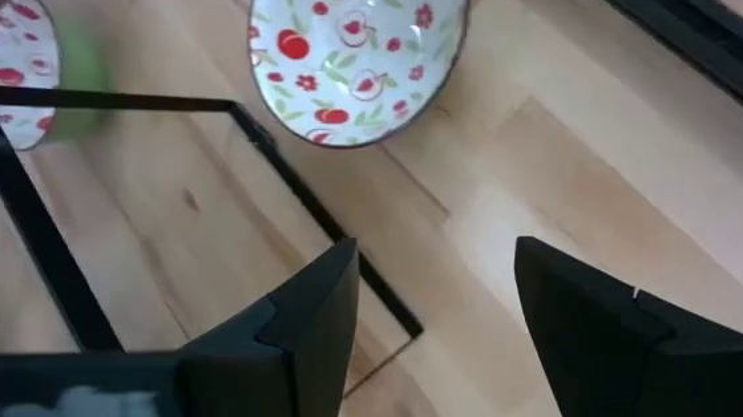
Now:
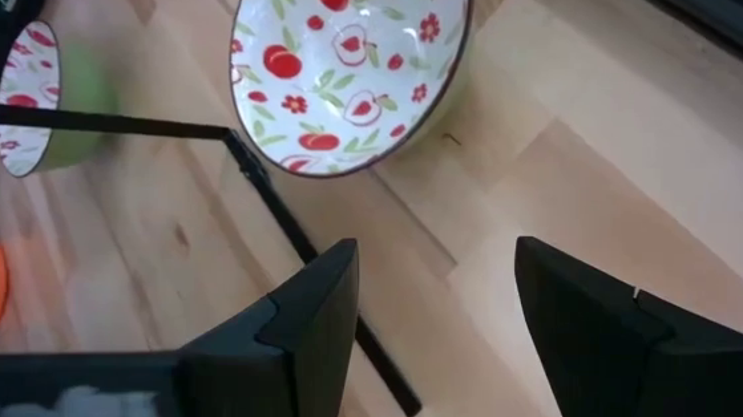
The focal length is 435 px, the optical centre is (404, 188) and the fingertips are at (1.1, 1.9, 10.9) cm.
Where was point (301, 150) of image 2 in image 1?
[317, 124]
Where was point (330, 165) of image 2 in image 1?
[349, 137]
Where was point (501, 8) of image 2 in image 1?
out of view
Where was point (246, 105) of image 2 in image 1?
[267, 85]
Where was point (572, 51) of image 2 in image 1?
[544, 39]
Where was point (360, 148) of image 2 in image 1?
[369, 121]
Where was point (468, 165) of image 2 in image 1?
[457, 133]
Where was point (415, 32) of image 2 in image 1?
[411, 19]
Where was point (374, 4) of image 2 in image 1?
out of view
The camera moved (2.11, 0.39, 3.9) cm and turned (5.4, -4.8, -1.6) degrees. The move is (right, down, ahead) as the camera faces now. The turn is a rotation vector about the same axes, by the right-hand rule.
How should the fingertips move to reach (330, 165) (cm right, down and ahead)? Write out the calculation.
Match in image 1: (349, 137)
Lens distortion: small
With the camera's turn undone = (349, 137) rotated by (-5.4, 4.8, 1.6) degrees = (387, 177)
Disparity in x = 387 - 330 = 57 px
Pixels from centre = 387 - 404 = -17 px
Depth = (focal length × move right - pixels from centre × move ahead) / disparity = (435 × 2.11 - (-17) × 3.9) / 57 = (917.85 - (-66.3)) / 57 = 984.15 / 57 = 17.3 cm
Right of the camera = (x - centre x) × depth / focal length = (330 - 404) × 17.3 / 435 = -2.9 cm
Down from the camera = (y - centre y) × depth / focal length = (165 - 188) × 17.3 / 435 = -0.9 cm
From the fingertips = (right, down, depth) - fingertips = (-2.9, -0.9, 17.3) - (1.1, 1.9, 10.9) = (-4.0, -2.8, 6.4) cm
Is that point where the fingertips would close? no
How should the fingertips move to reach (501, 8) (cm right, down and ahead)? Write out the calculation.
Match in image 1: out of view, so can't triangulate
Estimated depth ≈ 19.4 cm
Right of the camera = (x - centre x) × depth / focal length = (501 - 404) × 19.4 / 435 = 4.3 cm
Down from the camera = (y - centre y) × depth / focal length = (8 - 188) × 19.4 / 435 = -8.0 cm
From the fingertips = (right, down, depth) - fingertips = (4.3, -8.0, 19.4) - (1.1, 1.9, 10.9) = (3.2, -9.9, 8.5) cm
Is that point where the fingertips would close? no
